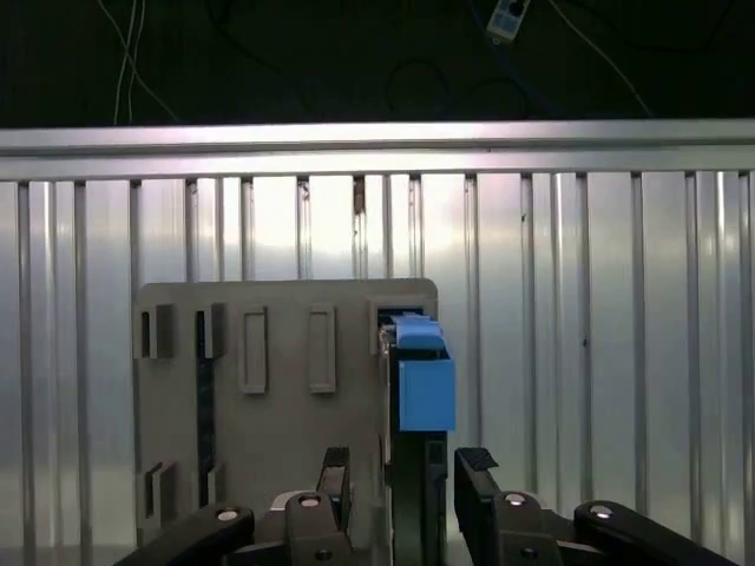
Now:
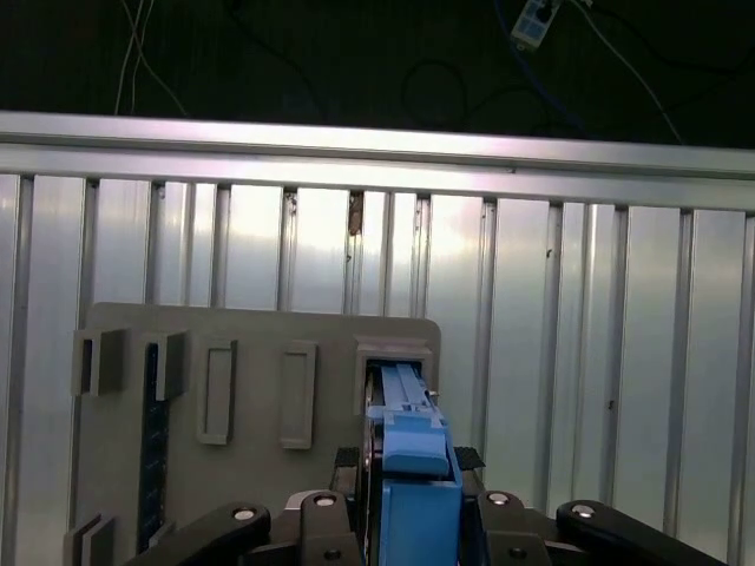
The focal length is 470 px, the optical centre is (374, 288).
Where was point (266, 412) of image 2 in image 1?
[295, 365]
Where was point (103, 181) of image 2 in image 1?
[144, 181]
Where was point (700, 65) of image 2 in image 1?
[667, 47]
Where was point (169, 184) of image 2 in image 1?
[200, 180]
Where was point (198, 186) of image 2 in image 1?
[225, 181]
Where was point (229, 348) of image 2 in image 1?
[262, 312]
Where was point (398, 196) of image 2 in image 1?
[393, 177]
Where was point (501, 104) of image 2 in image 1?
[482, 96]
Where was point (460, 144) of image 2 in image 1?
[443, 131]
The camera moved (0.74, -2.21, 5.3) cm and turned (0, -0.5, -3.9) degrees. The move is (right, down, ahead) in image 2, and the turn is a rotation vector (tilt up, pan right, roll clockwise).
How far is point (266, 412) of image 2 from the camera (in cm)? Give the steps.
Same point in image 1: (295, 365)
Lens distortion: small
Corrected for the turn = (295, 365) rotated by (0, 0.5, 3.9) degrees = (294, 359)
Disparity in y = 359 - 412 = -53 px
Pixels from centre = 359 - 288 = 71 px
Depth = (focal length * move down - pixels from centre * move ahead) / disparity = (470 * (-2.21) - 71 * 5.3) / (-53) = (-1038.7 - 376.3) / (-53) = -1415 / (-53) = 26.7 cm
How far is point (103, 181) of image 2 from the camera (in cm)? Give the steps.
Same point in image 1: (144, 181)
Lens distortion: small
Corrected for the turn = (144, 181) rotated by (0, 0.5, 3.9) degrees = (157, 166)
Disparity in x = 157 - 103 = 54 px
Pixels from centre = 157 - 374 = -217 px
Depth = (focal length * move right - pixels from centre * move ahead) / disparity = (470 * 0.74 - (-217) * 5.3) / 54 = (347.8 - (-1150.1)) / 54 = 1497.9 / 54 = 27.7 cm
